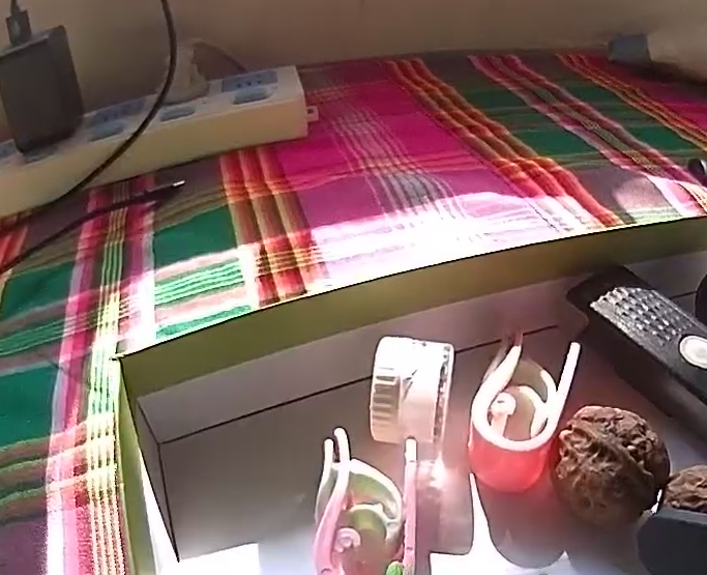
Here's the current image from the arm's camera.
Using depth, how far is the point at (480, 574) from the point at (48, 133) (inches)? 13.5 inches
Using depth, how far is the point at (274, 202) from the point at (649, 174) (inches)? 7.4 inches
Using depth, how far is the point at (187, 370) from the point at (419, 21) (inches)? 15.8 inches
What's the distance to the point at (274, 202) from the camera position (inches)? 11.4 inches
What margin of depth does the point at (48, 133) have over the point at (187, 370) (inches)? 7.0 inches
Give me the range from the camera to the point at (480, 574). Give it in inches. 5.3 inches
